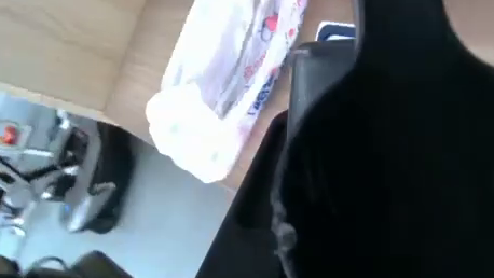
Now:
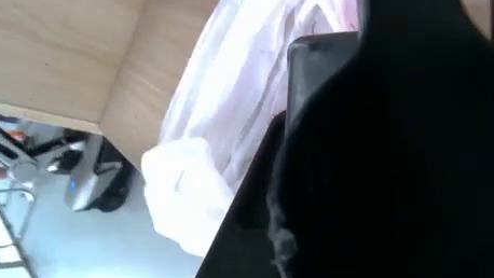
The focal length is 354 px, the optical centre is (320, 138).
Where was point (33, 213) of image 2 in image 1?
[26, 243]
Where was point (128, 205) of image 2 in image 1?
[121, 226]
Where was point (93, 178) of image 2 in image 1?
[88, 198]
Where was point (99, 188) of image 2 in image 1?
[94, 208]
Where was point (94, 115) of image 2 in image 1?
[99, 104]
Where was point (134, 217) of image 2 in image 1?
[128, 236]
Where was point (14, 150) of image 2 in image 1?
[11, 175]
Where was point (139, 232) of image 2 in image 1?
[133, 248]
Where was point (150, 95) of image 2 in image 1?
[147, 78]
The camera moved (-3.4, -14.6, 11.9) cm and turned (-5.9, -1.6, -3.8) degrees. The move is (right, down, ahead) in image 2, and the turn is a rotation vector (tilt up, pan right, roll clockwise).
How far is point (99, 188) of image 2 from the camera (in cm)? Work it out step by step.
In image 1: (94, 208)
Lens distortion: small
Without the rotation = (94, 208) rotated by (5.9, 1.6, 3.8) degrees = (108, 156)
Disparity in y = 156 - 188 = -32 px
Pixels from centre = 156 - 138 = 18 px
Depth = (focal length * move down - pixels from centre * move ahead) / disparity = (354 * (-14.6) - 18 * 11.9) / (-32) = (-5168.4 - 214.2) / (-32) = -5382.6 / (-32) = 168.2 cm
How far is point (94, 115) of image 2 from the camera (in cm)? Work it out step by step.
In image 1: (99, 104)
Lens distortion: small
Without the rotation = (99, 104) rotated by (5.9, 1.6, 3.8) degrees = (113, 53)
Disparity in y = 53 - 115 = -62 px
Pixels from centre = 53 - 138 = -85 px
Depth = (focal length * move down - pixels from centre * move ahead) / disparity = (354 * (-14.6) - (-85) * 11.9) / (-62) = (-5168.4 - (-1011.5)) / (-62) = -4156.9 / (-62) = 67.0 cm
